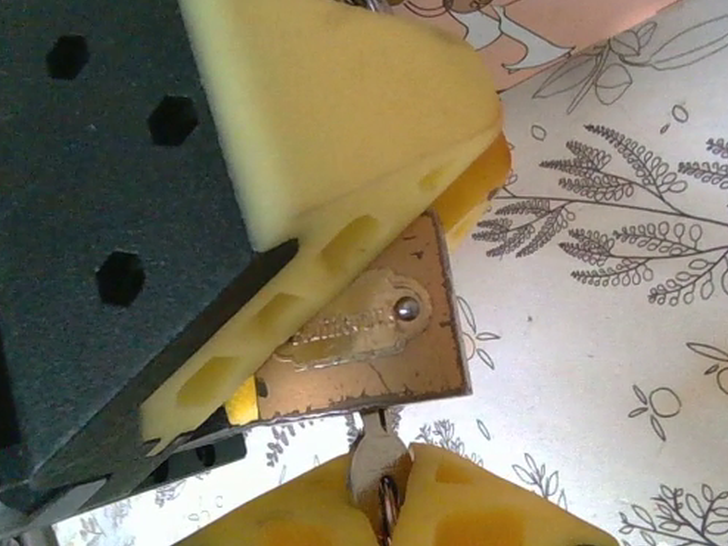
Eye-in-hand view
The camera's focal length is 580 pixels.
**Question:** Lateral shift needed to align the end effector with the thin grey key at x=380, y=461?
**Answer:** left by 0.1 cm

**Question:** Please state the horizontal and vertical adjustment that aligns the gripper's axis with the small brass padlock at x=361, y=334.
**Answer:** left by 0.4 cm; up by 3.2 cm

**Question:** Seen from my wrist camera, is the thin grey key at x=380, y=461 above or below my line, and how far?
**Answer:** up by 1.2 cm

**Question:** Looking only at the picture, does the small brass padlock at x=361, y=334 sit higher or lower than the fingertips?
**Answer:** higher

